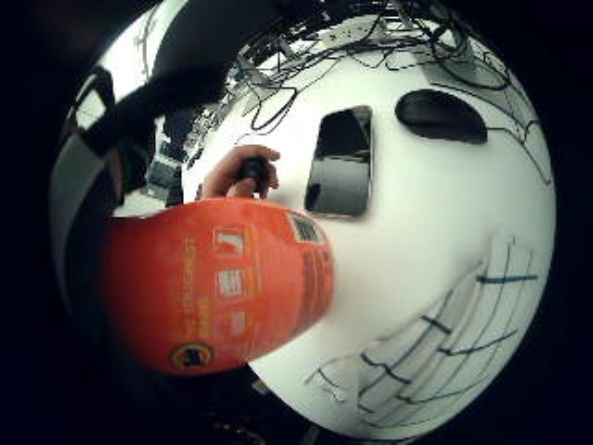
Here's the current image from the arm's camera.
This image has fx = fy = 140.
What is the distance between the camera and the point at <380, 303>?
Roughly 10.1 cm from the viewpoint.
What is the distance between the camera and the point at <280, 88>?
Roughly 30.4 cm from the viewpoint.
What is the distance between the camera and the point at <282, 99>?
Roughly 28.6 cm from the viewpoint.
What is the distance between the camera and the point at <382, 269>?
Roughly 10.9 cm from the viewpoint.
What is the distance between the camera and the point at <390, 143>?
Roughly 13.0 cm from the viewpoint.
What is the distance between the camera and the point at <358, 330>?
Roughly 10.4 cm from the viewpoint.
